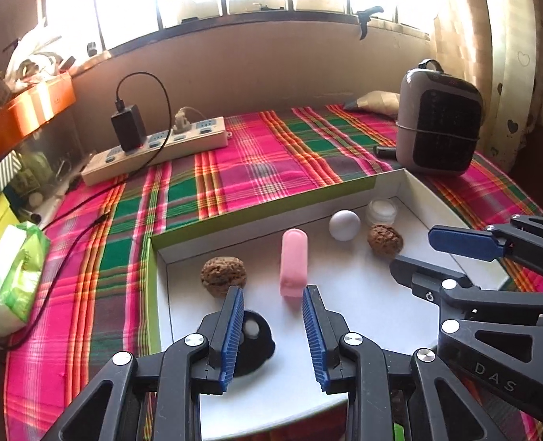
Any idea how far the surface at [300, 356] is from the surface at [440, 211]?
Answer: 17 centimeters
Tell me how far it is between the surface at [194, 73] and the surface at [135, 298].
Answer: 46 centimeters
The surface at [95, 162] is how far from the surface at [150, 132]?
Answer: 18 centimeters
Compute the depth of the surface at [95, 162] in camera coordinates.
Answer: 33 centimeters
Of the two, the surface at [150, 132] and the surface at [300, 356], which is closest to the camera?
Answer: the surface at [300, 356]
Tell me which of the surface at [194, 73] and the surface at [135, 298] is more distant from the lens.
Answer: the surface at [194, 73]
